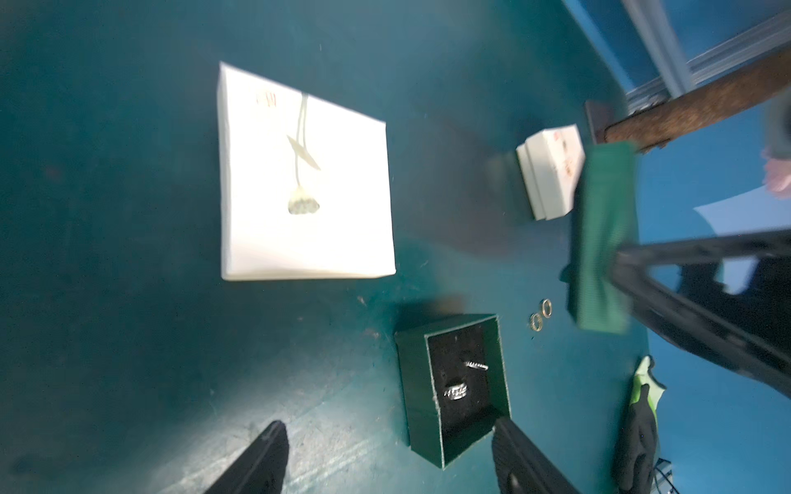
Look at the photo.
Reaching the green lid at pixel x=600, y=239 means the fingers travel 10 cm right, 4 cm up and 6 cm forward.
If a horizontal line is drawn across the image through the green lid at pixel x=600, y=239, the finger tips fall below it.
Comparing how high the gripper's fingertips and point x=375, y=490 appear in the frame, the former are higher.
